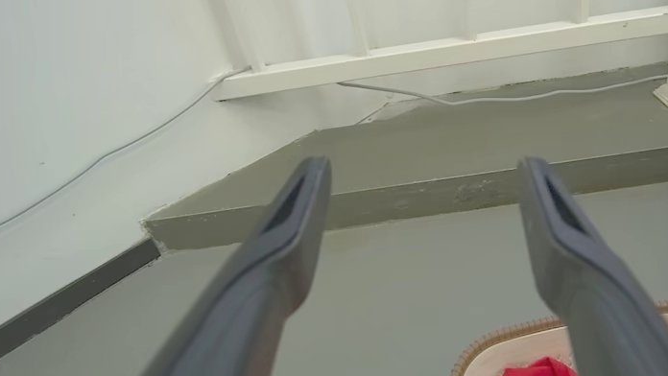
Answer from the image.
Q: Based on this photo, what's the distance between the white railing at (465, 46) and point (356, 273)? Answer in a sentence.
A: A straight line from the white railing at (465, 46) to point (356, 273) would be 41.8 centimeters long.
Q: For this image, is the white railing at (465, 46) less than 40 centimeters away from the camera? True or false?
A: false
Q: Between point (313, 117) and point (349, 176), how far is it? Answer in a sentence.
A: Measured in 3D, the distance from point (349, 176) to point (313, 117) is 22.8 centimeters.
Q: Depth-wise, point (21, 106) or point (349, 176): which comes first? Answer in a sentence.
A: Between point (21, 106) and point (349, 176), the one closer to the camera is point (21, 106).
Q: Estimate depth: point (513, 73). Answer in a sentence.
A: Point (513, 73) is at a depth of 99.9 centimeters.
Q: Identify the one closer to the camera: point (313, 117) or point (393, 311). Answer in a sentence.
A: Looking at point (313, 117) and point (393, 311), the camera sits closer to point (393, 311).
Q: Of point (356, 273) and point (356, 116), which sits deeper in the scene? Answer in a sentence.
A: As for point (356, 273) and point (356, 116), the farther away is point (356, 116).
